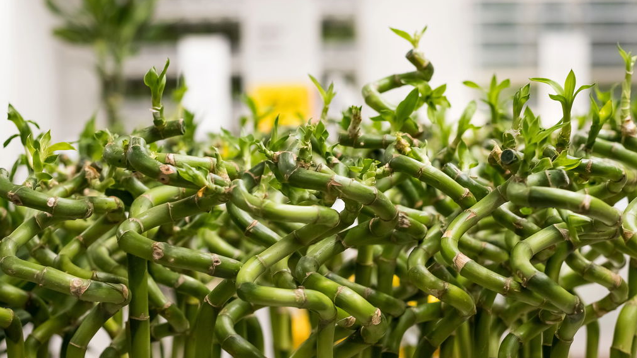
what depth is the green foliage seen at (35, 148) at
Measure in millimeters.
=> approx. 484 millimeters
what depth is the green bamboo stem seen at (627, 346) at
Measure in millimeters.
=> approx. 480 millimeters
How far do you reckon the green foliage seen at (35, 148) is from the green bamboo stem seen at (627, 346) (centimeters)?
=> approx. 30.9 centimeters
